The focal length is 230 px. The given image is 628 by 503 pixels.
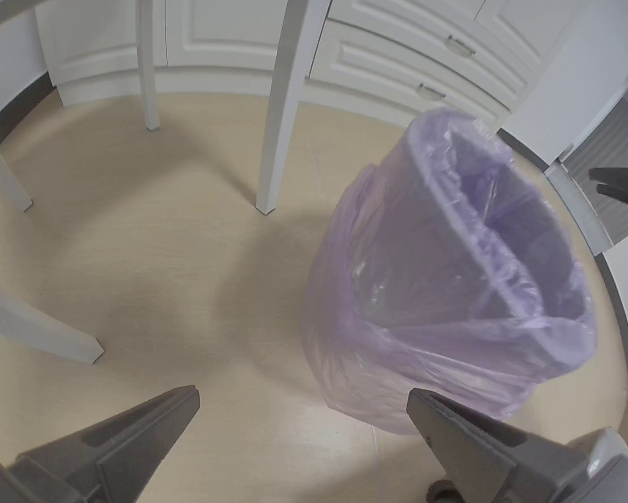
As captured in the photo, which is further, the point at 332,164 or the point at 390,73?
the point at 390,73

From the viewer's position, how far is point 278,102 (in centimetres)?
23.6

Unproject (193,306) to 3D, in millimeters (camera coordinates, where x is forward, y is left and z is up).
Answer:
(270, 155, -69)

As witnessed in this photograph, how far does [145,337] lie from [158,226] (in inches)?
6.78

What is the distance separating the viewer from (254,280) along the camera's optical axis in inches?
12.35

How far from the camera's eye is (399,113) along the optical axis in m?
0.74

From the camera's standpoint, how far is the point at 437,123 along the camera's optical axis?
17.1 centimetres

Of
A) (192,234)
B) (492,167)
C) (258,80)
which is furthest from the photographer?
(258,80)

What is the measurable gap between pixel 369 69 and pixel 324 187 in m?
0.46

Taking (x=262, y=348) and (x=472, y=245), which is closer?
(x=472, y=245)

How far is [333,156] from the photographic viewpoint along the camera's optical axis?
540mm

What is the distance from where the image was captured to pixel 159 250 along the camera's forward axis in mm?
296

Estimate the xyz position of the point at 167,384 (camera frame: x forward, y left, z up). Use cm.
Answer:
(21.0, 17.1, -15.1)

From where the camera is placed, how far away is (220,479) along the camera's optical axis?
168 mm

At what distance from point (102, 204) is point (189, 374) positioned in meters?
0.33

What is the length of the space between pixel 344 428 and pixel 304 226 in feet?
1.01

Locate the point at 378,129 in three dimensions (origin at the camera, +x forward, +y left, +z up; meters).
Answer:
(0.709, -0.210, 0.399)

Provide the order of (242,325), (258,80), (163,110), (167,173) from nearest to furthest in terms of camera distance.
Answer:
1. (242,325)
2. (167,173)
3. (163,110)
4. (258,80)

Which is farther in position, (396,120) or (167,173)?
(396,120)

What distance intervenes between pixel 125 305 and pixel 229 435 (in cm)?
21.2

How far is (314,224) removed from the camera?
15.85 inches

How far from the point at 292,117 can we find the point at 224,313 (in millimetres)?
258

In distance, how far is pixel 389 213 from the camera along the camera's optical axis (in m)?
0.14
